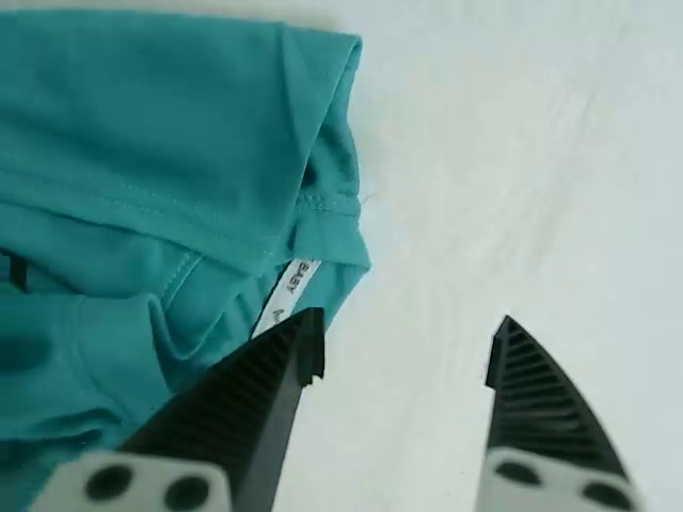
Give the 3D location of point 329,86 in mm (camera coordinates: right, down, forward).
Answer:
(-7, -53, 152)

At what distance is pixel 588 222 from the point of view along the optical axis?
18.4 centimetres

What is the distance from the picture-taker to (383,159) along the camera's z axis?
6.78 inches

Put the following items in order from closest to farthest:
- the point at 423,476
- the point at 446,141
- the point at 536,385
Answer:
the point at 536,385
the point at 446,141
the point at 423,476

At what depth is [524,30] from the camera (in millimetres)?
168

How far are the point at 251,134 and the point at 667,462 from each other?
0.725 feet

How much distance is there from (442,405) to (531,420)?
111 mm

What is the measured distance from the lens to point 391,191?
175 mm

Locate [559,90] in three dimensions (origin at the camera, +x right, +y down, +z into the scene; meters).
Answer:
(0.074, -0.059, 0.173)

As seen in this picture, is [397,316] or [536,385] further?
[397,316]

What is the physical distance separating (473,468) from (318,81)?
0.540ft

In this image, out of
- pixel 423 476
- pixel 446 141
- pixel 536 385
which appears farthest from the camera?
pixel 423 476

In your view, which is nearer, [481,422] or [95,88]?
[95,88]

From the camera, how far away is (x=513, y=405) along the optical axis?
9.3 centimetres

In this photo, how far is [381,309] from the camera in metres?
0.18

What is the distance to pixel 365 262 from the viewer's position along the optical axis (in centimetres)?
17.0

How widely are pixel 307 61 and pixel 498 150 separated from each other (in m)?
0.07

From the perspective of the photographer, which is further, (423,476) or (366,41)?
(423,476)

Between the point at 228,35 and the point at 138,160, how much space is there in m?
0.05

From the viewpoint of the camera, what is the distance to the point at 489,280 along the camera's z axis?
18.5cm

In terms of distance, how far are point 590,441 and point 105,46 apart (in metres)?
0.16

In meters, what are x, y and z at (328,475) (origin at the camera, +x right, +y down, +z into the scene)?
(-0.010, 0.090, 0.198)

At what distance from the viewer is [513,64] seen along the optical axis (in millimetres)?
170
